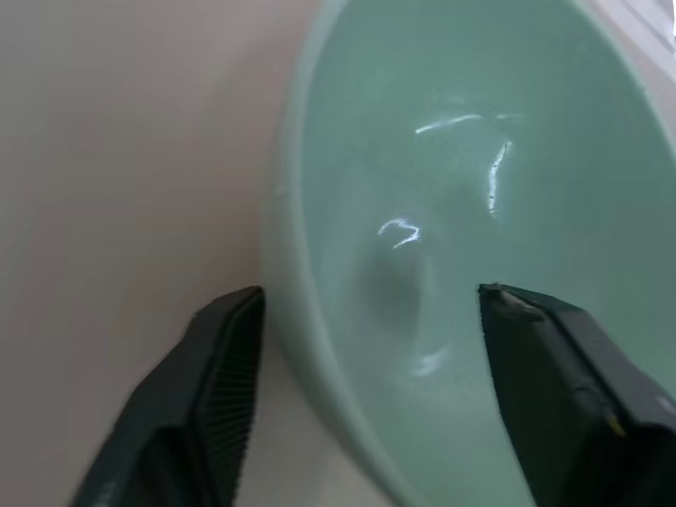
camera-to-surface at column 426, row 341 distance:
124 millimetres.
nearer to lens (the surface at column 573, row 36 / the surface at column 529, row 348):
The surface at column 529, row 348.
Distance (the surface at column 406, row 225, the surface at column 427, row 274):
16 millimetres.
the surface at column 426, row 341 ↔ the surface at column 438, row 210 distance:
42 millimetres.
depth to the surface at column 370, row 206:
123 millimetres.
